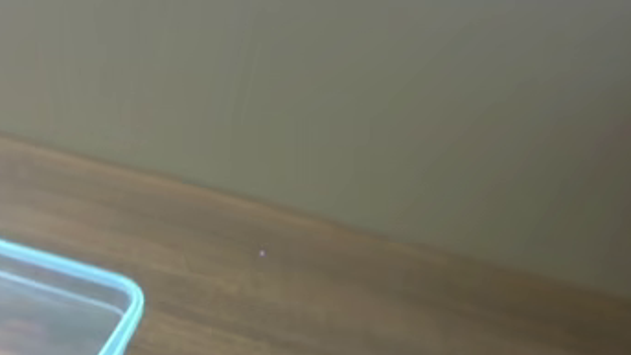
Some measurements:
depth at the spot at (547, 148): 604 mm
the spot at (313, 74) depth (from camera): 597 mm
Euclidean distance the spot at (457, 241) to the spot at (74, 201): 392 mm
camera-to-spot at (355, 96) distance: 601 mm
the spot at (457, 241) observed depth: 646 mm
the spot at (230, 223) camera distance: 580 mm
